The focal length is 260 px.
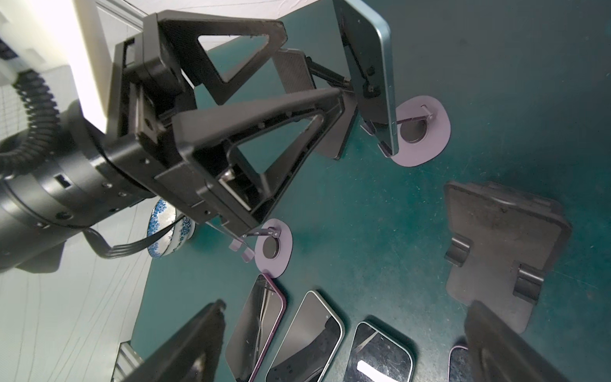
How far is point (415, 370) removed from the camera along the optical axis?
0.27 meters

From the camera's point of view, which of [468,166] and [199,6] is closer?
[468,166]

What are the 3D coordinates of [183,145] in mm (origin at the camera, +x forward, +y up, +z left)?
(102, 16, 44)

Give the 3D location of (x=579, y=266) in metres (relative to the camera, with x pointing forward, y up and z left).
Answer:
(0.190, -0.059, -0.228)

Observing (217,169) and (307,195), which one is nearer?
(217,169)

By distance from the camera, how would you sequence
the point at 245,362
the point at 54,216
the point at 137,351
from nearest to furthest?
the point at 54,216 < the point at 245,362 < the point at 137,351

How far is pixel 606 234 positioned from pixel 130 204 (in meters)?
0.34

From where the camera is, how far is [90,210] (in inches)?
6.11

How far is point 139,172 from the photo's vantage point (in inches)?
4.83

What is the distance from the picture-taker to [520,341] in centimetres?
6.8

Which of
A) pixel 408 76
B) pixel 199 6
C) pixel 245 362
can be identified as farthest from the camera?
pixel 199 6

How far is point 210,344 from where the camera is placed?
9.6 centimetres

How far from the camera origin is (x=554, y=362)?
0.20 m

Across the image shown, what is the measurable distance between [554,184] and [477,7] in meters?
0.22

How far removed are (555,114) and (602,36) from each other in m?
0.08

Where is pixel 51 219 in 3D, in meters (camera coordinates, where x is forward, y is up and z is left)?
(0.151, -0.012, 0.123)

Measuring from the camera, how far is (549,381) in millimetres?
57

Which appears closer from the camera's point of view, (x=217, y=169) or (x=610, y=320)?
(x=217, y=169)

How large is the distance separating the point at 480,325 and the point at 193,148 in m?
0.11

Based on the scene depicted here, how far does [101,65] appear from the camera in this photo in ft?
0.40

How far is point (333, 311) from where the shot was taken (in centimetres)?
34.5

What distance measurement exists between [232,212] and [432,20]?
349 mm

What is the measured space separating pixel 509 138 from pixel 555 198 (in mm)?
67
